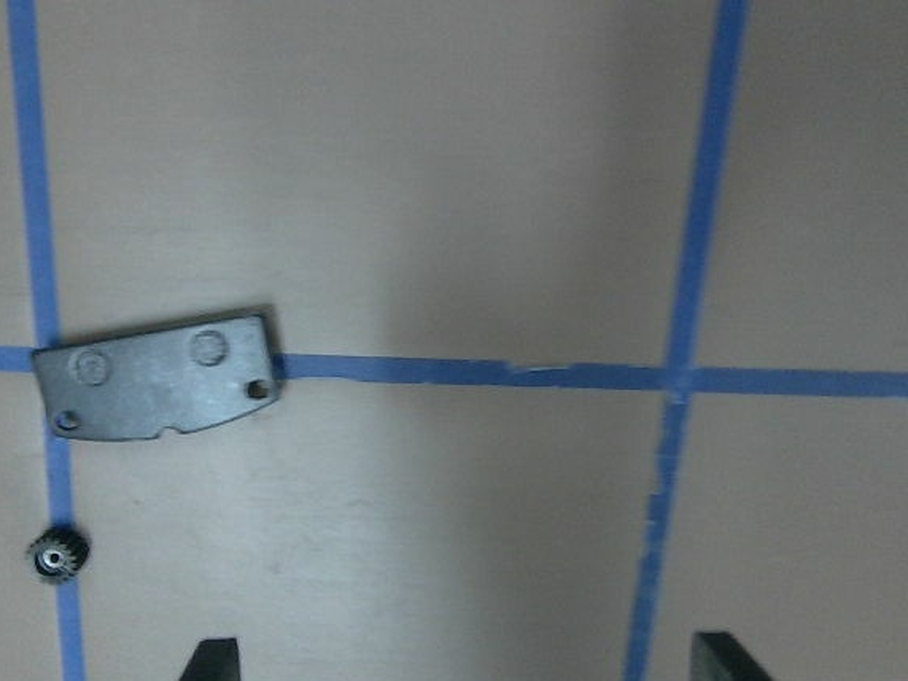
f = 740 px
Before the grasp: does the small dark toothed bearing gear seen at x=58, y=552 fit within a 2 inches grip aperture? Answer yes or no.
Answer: Yes.
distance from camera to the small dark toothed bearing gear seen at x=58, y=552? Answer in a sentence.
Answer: Measured from the camera, the small dark toothed bearing gear seen at x=58, y=552 is 29.7 centimeters away.
